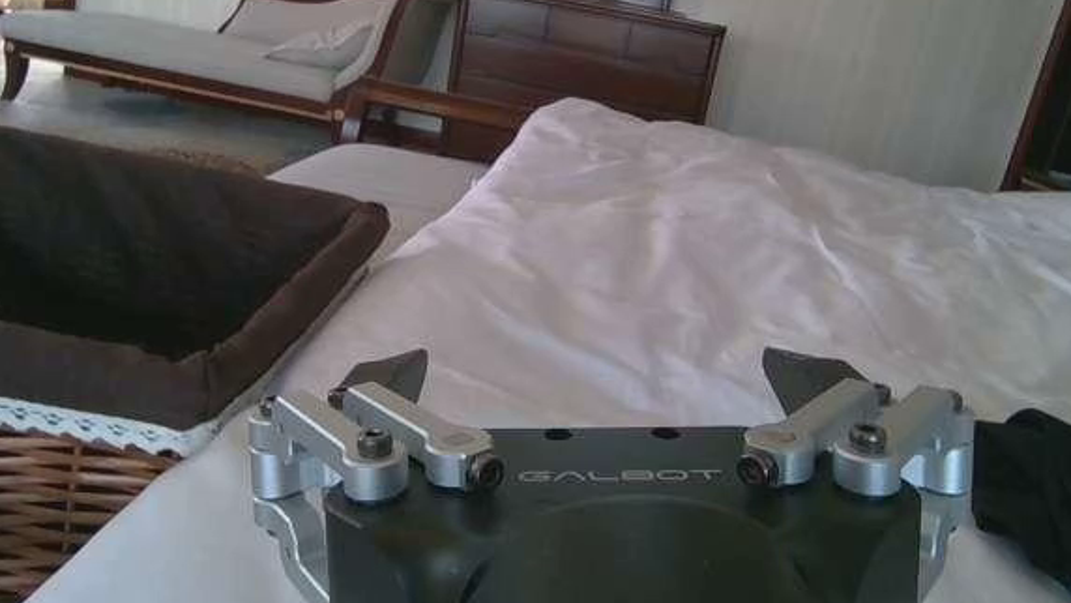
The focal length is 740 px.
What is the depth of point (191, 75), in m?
3.108
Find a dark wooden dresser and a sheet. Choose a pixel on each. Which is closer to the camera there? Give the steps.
Dark wooden dresser: pixel (530, 45), depth: about 321.4 cm
Sheet: pixel (615, 278), depth: about 68.3 cm
Compare the depths: 68.3 < 321.4
Closer: sheet
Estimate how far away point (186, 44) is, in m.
3.187
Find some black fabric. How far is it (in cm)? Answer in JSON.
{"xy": [1060, 489], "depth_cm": 43.6}
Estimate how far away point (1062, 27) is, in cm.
336.0
